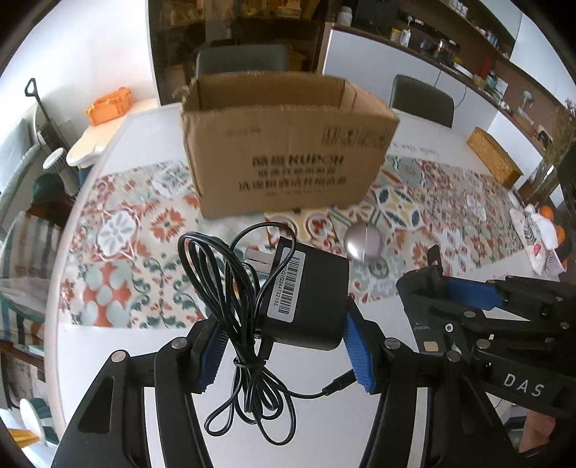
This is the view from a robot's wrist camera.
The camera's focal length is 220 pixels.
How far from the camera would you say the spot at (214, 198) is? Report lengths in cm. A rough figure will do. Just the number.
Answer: 25
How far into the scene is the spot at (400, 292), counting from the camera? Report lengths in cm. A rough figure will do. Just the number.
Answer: 13
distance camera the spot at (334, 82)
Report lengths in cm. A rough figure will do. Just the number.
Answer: 27
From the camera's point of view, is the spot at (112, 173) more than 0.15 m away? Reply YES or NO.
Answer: YES
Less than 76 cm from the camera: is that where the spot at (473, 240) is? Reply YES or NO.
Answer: YES
